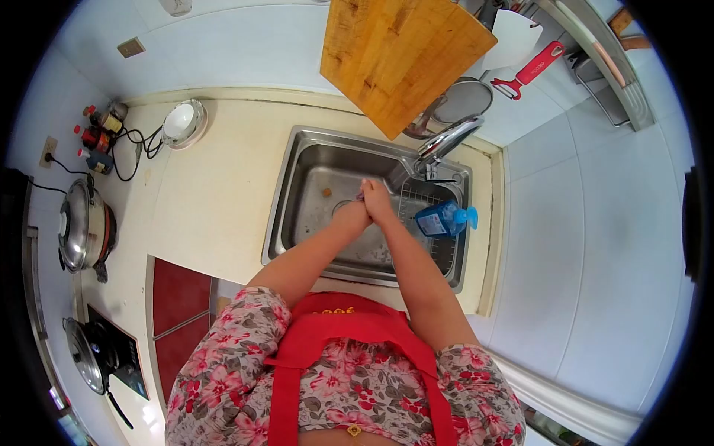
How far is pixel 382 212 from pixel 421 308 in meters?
0.213

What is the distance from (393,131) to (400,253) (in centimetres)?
24.3

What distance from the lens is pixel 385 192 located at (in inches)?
19.46

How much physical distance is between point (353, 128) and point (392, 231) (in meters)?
0.407

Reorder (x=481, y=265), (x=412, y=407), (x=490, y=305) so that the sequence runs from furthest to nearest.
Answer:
(x=481, y=265), (x=490, y=305), (x=412, y=407)

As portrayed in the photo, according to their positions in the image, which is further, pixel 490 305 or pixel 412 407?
pixel 490 305

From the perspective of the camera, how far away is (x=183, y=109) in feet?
1.785

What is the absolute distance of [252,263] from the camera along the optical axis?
1.978 ft

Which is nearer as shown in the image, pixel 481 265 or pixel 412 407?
pixel 412 407

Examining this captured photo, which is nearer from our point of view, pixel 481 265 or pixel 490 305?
pixel 490 305

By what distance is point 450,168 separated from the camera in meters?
0.712

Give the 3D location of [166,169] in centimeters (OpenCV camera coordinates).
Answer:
(-63.7, -19.2, 58.5)

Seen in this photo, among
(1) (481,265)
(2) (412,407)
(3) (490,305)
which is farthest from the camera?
(1) (481,265)

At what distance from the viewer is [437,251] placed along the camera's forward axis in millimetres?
769

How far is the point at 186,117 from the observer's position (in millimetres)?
558

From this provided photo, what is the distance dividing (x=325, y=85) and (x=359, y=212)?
1.365 ft

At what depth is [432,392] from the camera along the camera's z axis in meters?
0.181

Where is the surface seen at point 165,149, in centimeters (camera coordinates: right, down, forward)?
(-65.9, -26.8, 58.0)

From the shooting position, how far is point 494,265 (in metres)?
0.645

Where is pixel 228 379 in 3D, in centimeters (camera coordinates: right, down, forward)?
(-11.7, 14.8, 16.0)

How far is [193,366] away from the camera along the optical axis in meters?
0.158

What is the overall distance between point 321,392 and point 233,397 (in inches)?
3.38

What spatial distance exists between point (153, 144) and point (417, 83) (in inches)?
33.71
